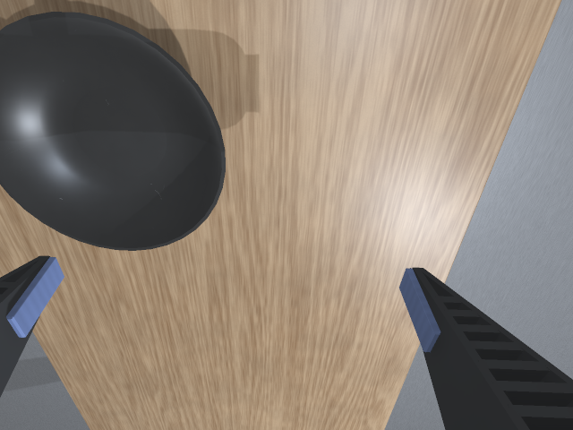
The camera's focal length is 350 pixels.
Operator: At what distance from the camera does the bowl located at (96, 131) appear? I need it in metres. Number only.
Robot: 0.287
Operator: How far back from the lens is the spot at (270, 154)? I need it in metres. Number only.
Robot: 0.310
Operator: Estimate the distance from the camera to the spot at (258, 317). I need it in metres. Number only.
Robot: 0.434
